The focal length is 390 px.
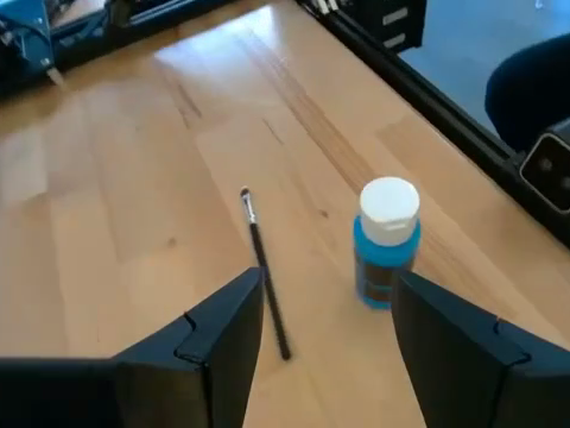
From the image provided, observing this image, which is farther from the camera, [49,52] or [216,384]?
[49,52]

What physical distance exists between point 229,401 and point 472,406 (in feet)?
0.143

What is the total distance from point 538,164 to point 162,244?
0.276 metres

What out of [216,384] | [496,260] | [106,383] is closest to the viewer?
[106,383]

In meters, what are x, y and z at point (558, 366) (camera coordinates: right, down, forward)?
(0.041, 0.023, 0.056)

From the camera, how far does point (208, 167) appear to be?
1.122 ft

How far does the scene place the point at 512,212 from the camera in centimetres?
27.2

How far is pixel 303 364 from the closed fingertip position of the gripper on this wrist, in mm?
146

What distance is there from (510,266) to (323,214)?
0.433 ft

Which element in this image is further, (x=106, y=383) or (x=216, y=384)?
(x=216, y=384)

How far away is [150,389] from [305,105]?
0.350 metres

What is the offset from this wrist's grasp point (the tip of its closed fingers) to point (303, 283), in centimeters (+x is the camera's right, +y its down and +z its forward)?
(0.1, 2.8, 15.7)

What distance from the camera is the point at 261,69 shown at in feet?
1.342

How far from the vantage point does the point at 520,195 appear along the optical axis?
0.275m

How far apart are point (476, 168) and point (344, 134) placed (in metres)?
0.110

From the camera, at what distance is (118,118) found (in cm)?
40.2

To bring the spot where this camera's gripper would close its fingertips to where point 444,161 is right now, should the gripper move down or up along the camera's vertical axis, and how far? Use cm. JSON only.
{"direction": "up", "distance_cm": 6.2}

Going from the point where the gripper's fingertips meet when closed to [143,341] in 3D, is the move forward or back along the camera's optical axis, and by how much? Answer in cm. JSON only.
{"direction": "back", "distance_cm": 4.5}

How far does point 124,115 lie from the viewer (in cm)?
40.3

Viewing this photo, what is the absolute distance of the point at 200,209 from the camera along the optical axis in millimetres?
317

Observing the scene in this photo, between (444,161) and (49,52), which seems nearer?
(444,161)

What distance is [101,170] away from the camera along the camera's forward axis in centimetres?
36.2

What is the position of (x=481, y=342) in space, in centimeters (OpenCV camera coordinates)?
(3.3, 2.2, 6.4)

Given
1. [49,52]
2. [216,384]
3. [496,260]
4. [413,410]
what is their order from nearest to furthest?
[216,384] → [413,410] → [496,260] → [49,52]

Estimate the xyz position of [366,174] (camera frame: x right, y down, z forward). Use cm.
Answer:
(6.6, -3.2, 31.0)

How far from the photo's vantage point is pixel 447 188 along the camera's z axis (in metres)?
0.291

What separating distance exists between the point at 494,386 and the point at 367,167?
10.42 inches
